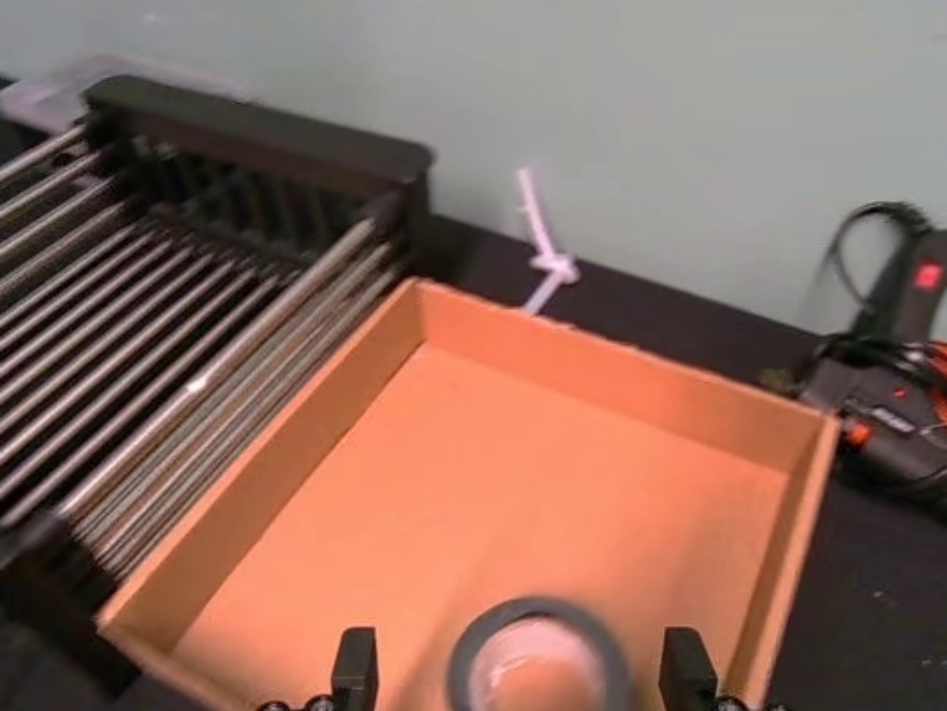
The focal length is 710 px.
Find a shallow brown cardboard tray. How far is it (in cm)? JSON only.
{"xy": [481, 454], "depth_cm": 31.9}
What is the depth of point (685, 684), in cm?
16.3
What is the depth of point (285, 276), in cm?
38.9
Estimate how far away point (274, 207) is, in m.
0.392
